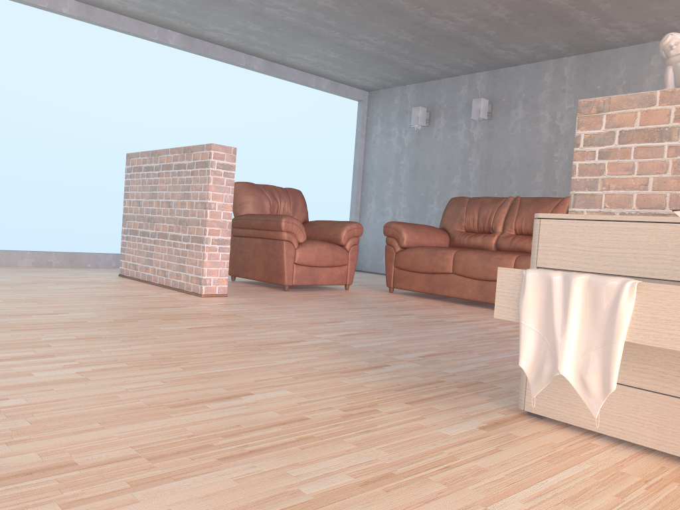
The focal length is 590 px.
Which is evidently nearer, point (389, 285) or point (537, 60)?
point (389, 285)

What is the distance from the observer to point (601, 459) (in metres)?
1.46

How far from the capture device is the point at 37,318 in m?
2.80

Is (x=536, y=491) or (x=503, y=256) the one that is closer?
(x=536, y=491)

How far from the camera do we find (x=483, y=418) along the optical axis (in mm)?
1720

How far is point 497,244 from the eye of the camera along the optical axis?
17.2 ft

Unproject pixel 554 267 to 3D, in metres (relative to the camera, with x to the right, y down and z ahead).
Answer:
(0.62, 0.04, 1.71)

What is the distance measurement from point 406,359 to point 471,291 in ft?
7.76

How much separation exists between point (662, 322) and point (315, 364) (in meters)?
1.28

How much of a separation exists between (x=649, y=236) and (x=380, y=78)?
6.22 metres

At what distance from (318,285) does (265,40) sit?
9.25ft

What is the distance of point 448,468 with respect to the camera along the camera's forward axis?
1.32 metres

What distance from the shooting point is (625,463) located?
1.44 metres

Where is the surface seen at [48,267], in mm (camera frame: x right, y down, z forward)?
(-2688, 113, 5424)

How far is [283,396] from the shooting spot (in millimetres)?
1801

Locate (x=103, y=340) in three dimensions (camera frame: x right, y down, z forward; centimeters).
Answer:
(-97, 35, 240)

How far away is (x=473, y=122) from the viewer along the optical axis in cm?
681

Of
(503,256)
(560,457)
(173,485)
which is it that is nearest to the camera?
(173,485)

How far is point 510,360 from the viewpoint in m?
2.61

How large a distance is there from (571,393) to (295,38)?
5236mm

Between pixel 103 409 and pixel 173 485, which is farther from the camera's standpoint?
pixel 103 409

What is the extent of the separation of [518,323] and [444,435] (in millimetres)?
2512

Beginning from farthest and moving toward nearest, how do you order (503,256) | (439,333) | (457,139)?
(457,139)
(503,256)
(439,333)
